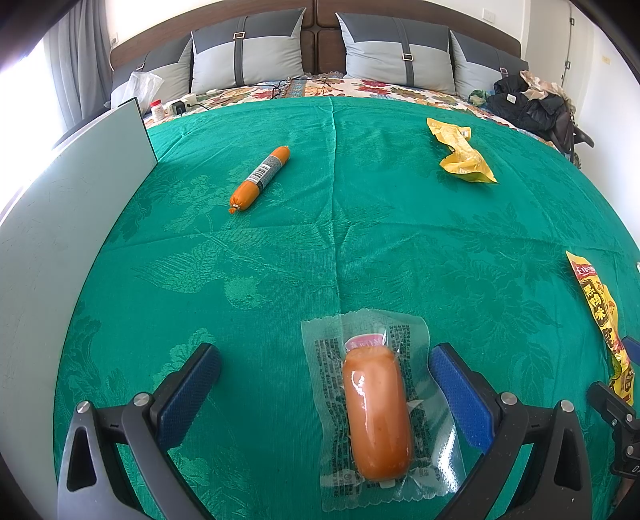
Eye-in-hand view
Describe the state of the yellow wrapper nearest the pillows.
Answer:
It is crumpled and lying on the green cloth.
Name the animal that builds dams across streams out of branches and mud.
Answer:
The beaver builds dams across streams out of branches and mud.
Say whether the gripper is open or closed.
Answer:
The gripper is open, with its blue-padded jaws spread apart.
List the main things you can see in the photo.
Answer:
There are two packaged sausages, yellow wrappers, a green cloth, grey and white pillows, a tissue pack, a dark bundle of clothing or bags and a gripper.
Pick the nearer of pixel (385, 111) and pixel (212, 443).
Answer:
pixel (212, 443)
